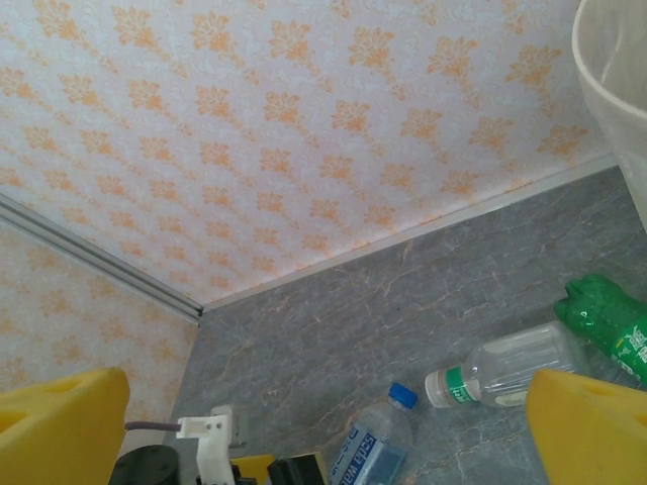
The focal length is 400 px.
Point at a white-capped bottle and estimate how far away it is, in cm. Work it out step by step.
Location: (495, 376)
Edges: (431, 400), (579, 345)
Span in the image = √((579 - 431)² + (400 - 345)²) = 158 px
Real span ≈ 16.3 cm
Depth = focal length × real span / span in the image = 400 × 16.3 / 158 = 41.3 cm
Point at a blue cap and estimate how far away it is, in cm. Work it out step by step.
Location: (405, 396)
Edges: (390, 387), (415, 403)
Span in the image = √((415 - 390)² + (403 - 387)²) = 30 px
Real span ≈ 3.4 cm
Depth = focal length × real span / span in the image = 400 × 3.4 / 30 = 45.3 cm
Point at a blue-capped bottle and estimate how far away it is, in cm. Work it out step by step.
Location: (378, 444)
Edges: (352, 428), (405, 454)
Span in the image = √((405 - 352)² + (454 - 428)²) = 59 px
Real span ≈ 6.7 cm
Depth = focal length × real span / span in the image = 400 × 6.7 / 59 = 45.4 cm
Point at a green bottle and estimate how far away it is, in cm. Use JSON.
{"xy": [598, 312], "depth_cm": 36.6}
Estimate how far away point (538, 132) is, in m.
0.520
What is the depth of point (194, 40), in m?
0.473
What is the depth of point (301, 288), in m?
0.758
